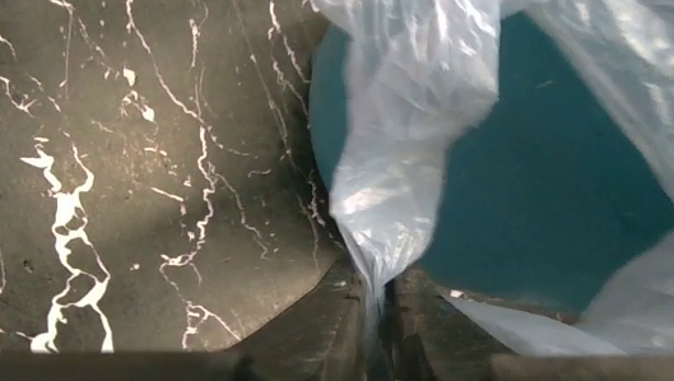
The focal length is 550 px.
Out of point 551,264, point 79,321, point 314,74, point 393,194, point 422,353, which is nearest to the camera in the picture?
point 422,353

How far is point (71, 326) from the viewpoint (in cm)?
28.5

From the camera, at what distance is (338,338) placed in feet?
0.28

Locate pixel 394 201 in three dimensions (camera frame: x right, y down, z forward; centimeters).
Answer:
(1.4, 0.3, 12.7)

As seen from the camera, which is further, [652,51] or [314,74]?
[314,74]

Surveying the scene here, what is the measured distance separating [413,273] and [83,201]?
0.741ft

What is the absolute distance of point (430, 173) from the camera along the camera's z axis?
0.422 feet

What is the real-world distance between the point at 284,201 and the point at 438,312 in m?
0.24

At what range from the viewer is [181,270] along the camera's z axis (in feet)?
1.01

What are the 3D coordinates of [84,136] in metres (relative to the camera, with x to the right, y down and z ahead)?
(-0.129, -0.028, 0.295)

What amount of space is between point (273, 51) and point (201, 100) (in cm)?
5.4

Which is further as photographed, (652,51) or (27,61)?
(27,61)

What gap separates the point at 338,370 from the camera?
81 millimetres

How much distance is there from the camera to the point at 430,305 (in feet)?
0.33

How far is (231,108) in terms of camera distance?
0.33 metres

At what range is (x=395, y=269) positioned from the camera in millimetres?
121

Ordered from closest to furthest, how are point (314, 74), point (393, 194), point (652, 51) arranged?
point (652, 51), point (393, 194), point (314, 74)

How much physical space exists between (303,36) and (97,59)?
0.12 m

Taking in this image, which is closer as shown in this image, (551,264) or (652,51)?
(652,51)

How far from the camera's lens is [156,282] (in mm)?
302

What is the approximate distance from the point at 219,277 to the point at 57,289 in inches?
3.11

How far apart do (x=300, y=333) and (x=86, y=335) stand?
0.24 meters

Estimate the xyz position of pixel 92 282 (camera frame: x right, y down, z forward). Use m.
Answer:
(-0.123, 0.047, 0.290)
